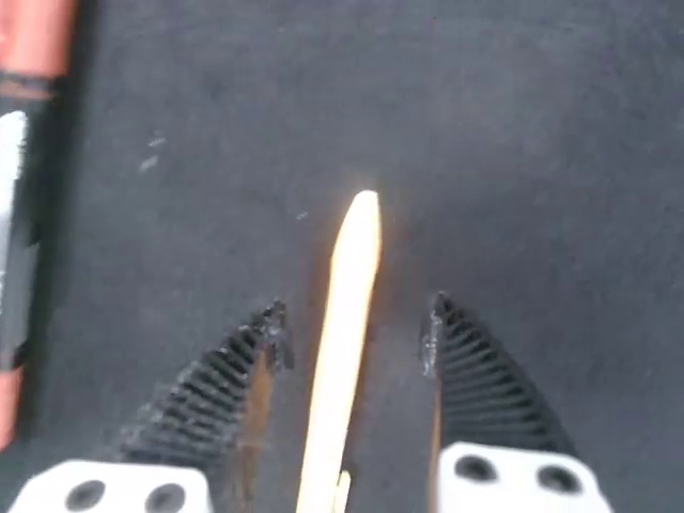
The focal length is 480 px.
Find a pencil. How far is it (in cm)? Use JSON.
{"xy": [340, 354], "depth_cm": 13.4}
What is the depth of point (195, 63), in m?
0.12
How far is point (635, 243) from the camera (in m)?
0.14
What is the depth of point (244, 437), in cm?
8.9
